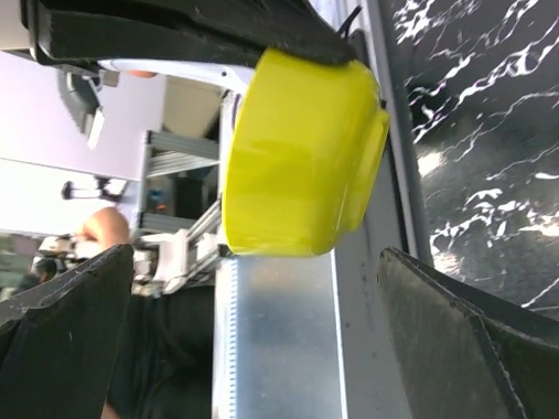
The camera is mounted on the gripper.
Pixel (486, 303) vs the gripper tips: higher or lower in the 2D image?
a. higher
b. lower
b

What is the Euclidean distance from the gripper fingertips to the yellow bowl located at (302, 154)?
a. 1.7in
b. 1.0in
a

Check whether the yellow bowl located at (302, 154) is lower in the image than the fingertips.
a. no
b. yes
a

